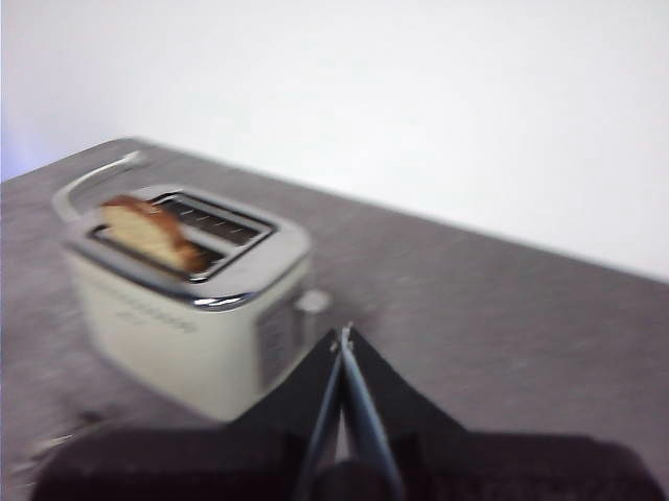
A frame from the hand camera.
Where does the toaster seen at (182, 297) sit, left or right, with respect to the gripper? Left, no doubt.
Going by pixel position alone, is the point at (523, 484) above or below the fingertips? The point at (523, 484) appears below the fingertips in the picture.
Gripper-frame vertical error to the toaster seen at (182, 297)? Go 11.6 cm down.
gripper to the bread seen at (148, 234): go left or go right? It's left for the bread seen at (148, 234).
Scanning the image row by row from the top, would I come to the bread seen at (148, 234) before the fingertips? Yes.
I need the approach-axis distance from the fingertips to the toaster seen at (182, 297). 26.3 cm along the approach axis.
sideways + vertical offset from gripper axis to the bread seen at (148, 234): Go 17.9 cm left and 7.3 cm down.
